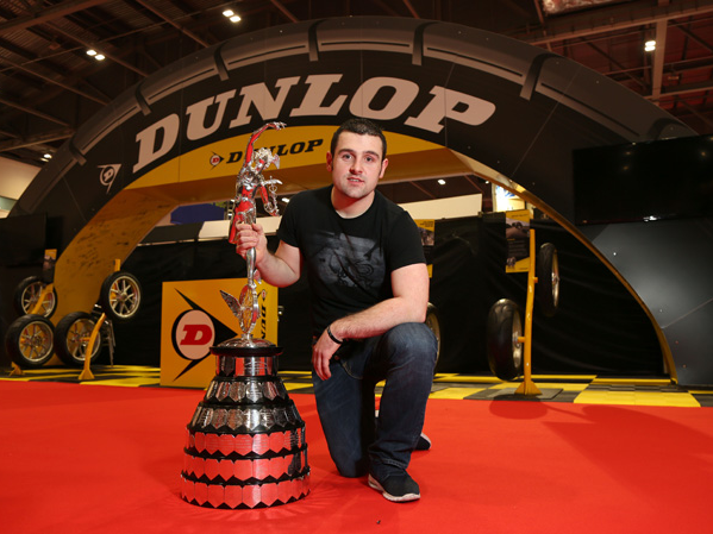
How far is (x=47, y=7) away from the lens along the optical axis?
7.09 meters

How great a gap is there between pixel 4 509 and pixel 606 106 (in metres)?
4.25

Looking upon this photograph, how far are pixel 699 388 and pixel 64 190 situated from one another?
626 centimetres

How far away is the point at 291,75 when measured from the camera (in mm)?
5031

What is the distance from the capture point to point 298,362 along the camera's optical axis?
6.53 metres

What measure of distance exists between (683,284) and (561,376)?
1590 millimetres

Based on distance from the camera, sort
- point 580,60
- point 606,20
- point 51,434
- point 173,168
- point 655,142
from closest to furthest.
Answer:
point 51,434 < point 655,142 < point 173,168 < point 606,20 < point 580,60

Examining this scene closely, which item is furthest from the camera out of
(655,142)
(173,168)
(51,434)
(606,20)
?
(606,20)

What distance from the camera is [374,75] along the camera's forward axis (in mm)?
4708

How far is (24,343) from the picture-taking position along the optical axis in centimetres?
546

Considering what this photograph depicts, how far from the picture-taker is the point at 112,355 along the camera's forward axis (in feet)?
23.2

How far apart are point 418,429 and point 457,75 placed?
367 cm

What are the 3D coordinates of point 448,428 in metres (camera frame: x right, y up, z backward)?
(0.38, -0.68, -2.35)

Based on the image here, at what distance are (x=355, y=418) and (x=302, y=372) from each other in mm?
4930

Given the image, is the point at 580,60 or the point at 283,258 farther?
the point at 580,60

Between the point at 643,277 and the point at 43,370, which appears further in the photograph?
the point at 43,370

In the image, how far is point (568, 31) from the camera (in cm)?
724

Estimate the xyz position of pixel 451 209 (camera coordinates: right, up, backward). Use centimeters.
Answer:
(112, 67, -665)

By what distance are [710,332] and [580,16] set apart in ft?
16.3

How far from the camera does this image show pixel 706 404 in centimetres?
300

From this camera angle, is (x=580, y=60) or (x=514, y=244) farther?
(x=580, y=60)

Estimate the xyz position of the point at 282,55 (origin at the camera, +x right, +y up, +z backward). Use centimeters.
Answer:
(-67, 193, -511)

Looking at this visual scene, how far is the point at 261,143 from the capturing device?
16.7 feet
